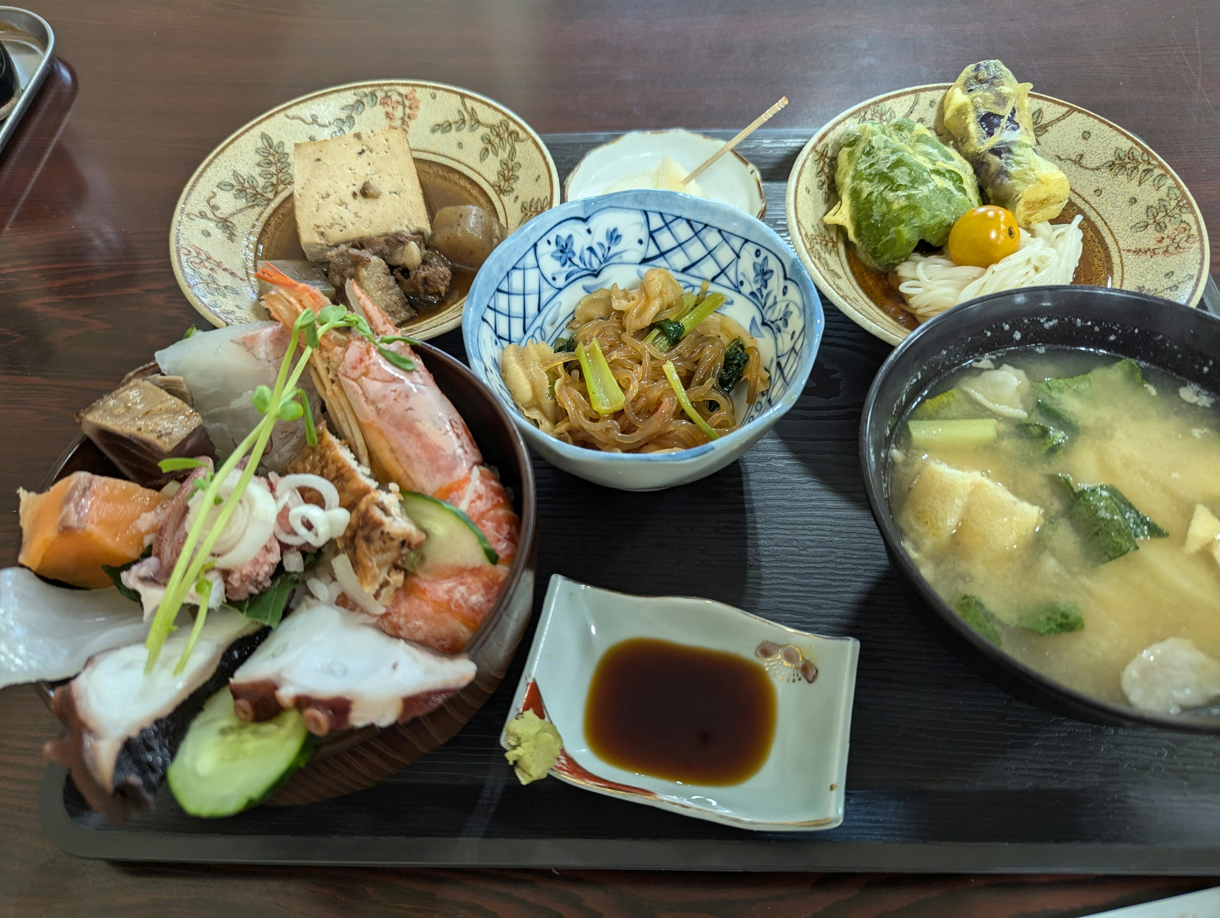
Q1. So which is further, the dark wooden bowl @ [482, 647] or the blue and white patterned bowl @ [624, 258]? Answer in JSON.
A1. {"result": "blue and white patterned bowl"}

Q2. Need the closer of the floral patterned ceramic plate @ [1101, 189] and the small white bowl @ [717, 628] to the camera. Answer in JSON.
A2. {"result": "small white bowl"}

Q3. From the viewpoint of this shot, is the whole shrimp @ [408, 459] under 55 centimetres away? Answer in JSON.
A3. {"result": true}

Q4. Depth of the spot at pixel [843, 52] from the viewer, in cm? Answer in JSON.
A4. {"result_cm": 47}

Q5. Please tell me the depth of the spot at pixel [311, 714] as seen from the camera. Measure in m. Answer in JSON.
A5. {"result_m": 0.19}

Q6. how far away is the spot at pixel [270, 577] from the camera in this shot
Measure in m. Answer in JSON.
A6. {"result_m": 0.21}

